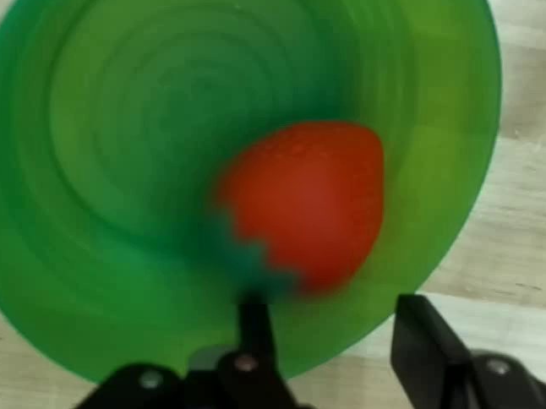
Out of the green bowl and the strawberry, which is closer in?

strawberry

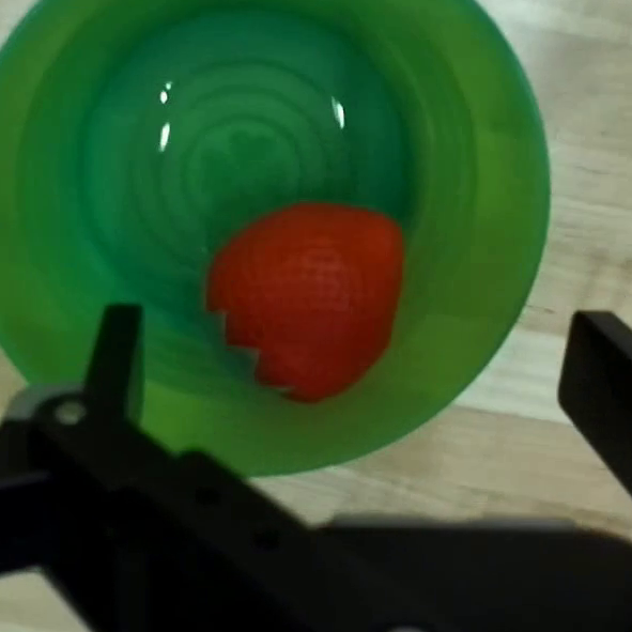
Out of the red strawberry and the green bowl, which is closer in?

red strawberry

